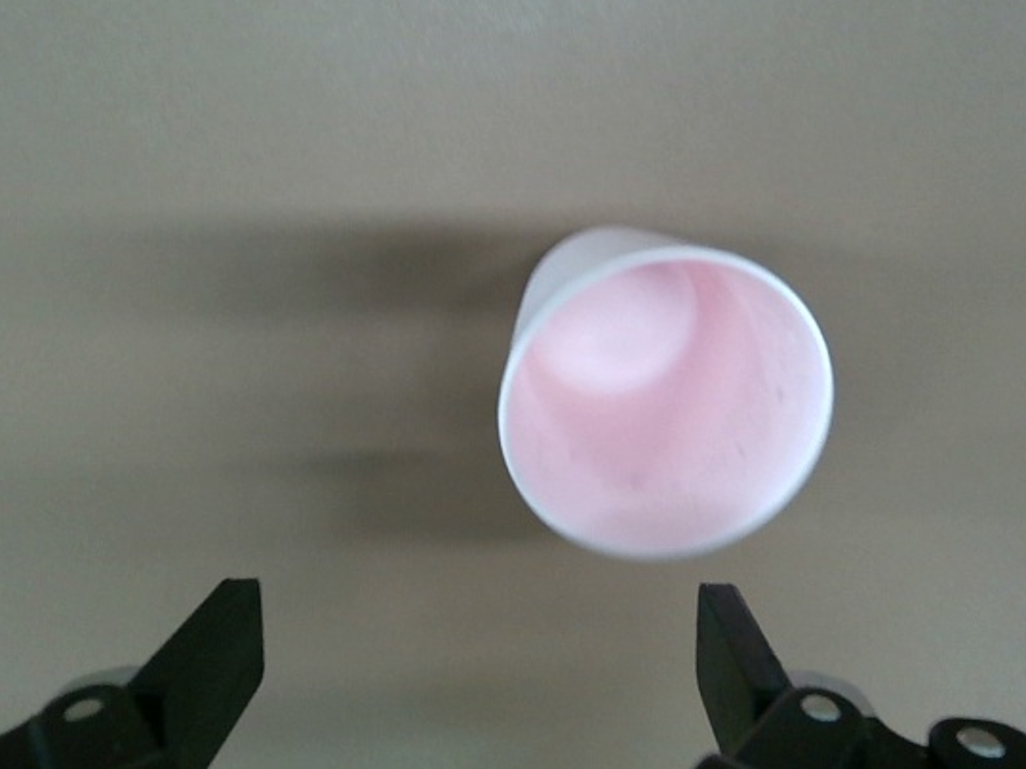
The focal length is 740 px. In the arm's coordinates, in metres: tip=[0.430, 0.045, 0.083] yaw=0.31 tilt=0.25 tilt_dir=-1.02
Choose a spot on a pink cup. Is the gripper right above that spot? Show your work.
Pink cup: at (665, 402)
Going straight down, the gripper lands at: (481, 414)
Offset right in the picture ≈ 0.059 m
Offset up in the picture ≈ 0.010 m
Picture right, in the arm's axes = (cos(yaw), sin(yaw)) = (cos(0.31), sin(0.31)) = (0.952, 0.305)
Picture up, in the arm's axes = (-sin(yaw), cos(yaw)) = (-0.305, 0.952)
Move = offset right * picture right + offset up * picture up = 0.059 * (0.952, 0.305) + 0.010 * (-0.305, 0.952) = (0.053, 0.028) m
Goal = tip + move = (0.430, 0.045) + (0.053, 0.028) = (0.483, 0.073) m
Length of the move = sqrt(0.053^2 + 0.028^2) = 0.060 m
Lined up (within 0.02 m)? 0.060 >= 0.02, so no
